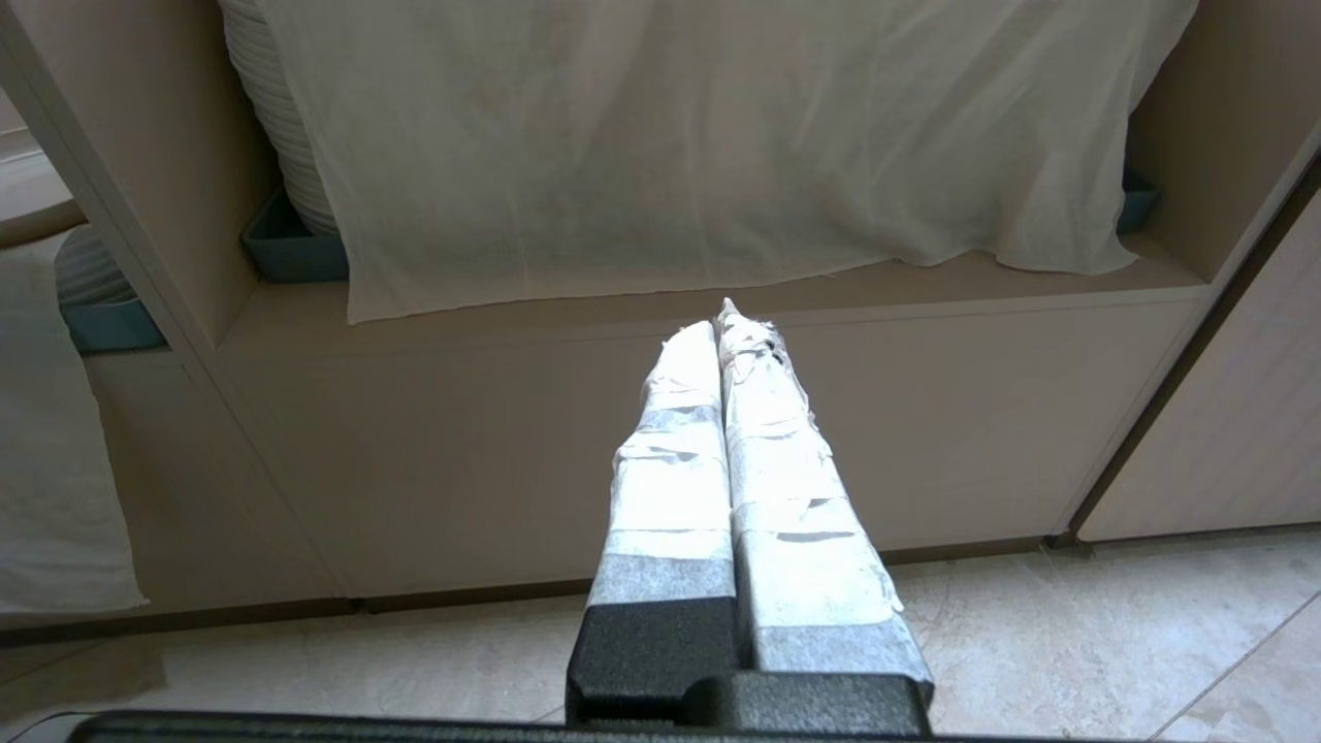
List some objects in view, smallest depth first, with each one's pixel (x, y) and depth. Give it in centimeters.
- white ribbed item: [253, 51], 48.9 cm
- white ribbed item: [87, 273], 49.3 cm
- white cloth: [465, 152], 51.4 cm
- white cloth: [65, 546], 57.1 cm
- beige cabinet: [292, 450], 59.2 cm
- beige cabinet: [1236, 444], 69.6 cm

